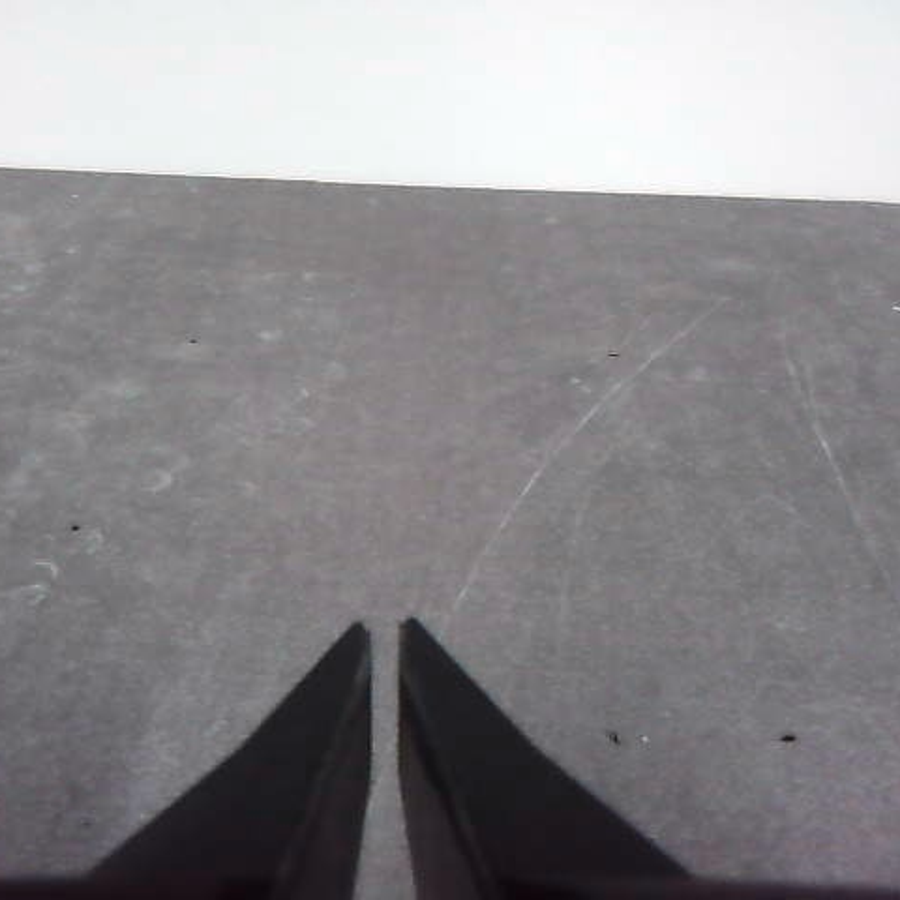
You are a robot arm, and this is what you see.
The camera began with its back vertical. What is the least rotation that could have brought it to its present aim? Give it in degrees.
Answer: 34
